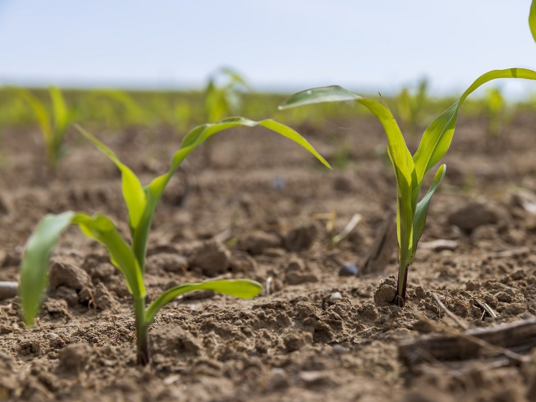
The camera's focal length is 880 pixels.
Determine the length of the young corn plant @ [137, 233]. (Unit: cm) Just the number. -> 18.5
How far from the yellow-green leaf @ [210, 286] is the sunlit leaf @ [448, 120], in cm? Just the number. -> 18.9
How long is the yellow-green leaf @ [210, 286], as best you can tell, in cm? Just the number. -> 6.5
